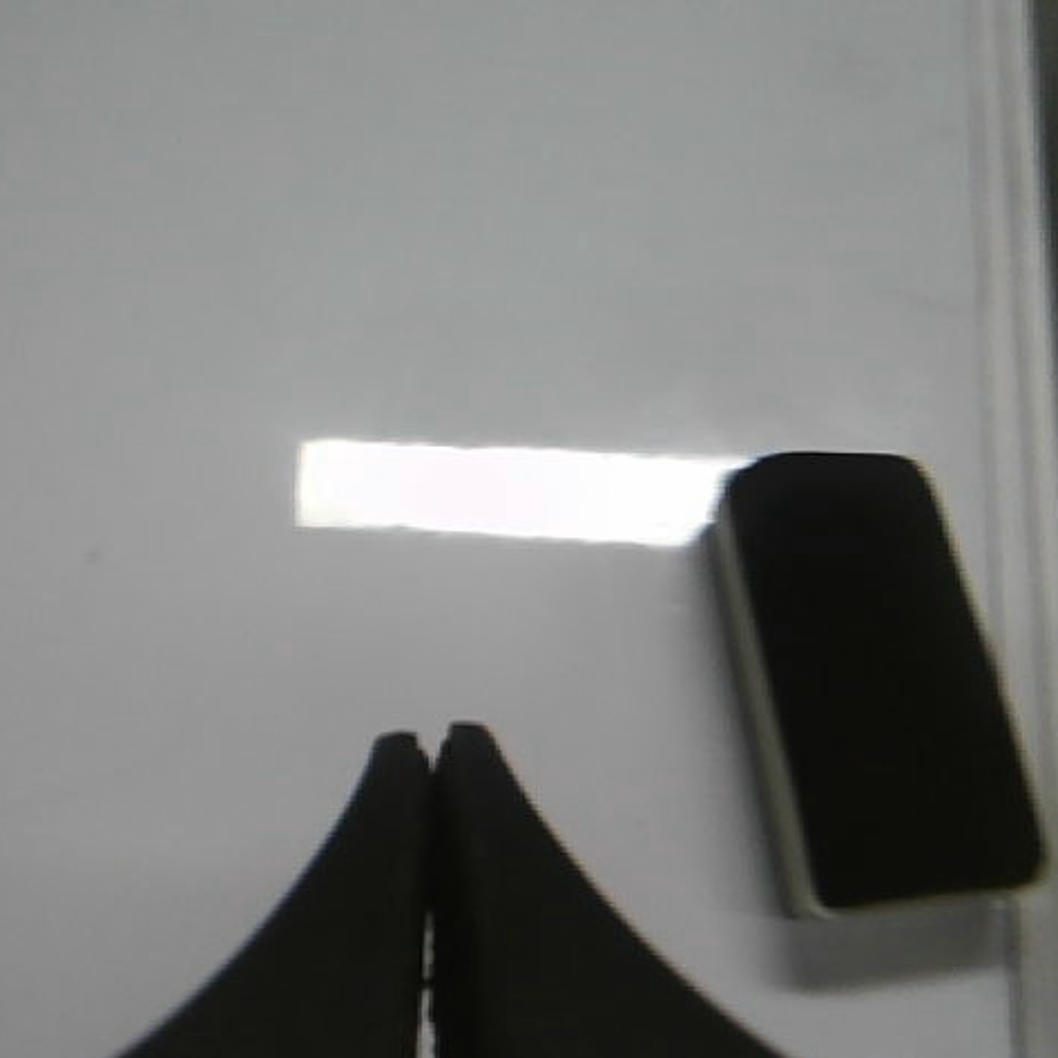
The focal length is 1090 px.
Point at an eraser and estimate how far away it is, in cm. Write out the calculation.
Pixel: (876, 681)
Edges: (818, 454), (921, 902)
Apparent span = √((921 − 818)² + (902 − 454)²) = 460 px
Real span ≈ 11.0 cm
Distance = focal length × real span / apparent span = 1090 × 11.0 / 460 = 26.1 cm
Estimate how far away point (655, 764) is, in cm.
27.6
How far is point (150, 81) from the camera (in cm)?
38.2
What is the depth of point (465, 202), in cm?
35.7
